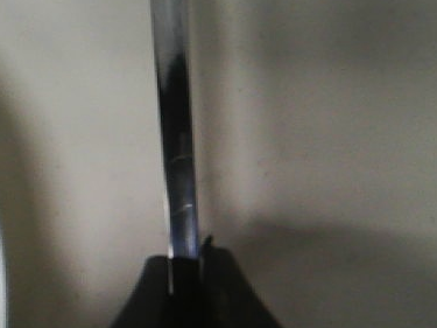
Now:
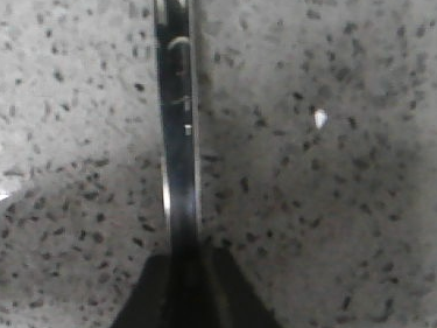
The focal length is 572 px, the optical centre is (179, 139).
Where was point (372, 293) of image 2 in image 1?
out of view
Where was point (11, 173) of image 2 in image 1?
out of view
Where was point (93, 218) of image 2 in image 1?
out of view
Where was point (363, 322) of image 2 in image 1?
out of view
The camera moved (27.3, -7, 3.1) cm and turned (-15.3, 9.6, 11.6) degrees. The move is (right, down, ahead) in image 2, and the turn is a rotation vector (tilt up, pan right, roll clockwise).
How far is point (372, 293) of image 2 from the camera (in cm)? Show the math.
Same point in image 1: out of view, so can't triangulate
Estimated depth ≈ 12.8 cm
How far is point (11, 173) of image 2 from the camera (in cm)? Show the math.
Same point in image 1: out of view, so can't triangulate
Estimated depth ≈ 11.8 cm
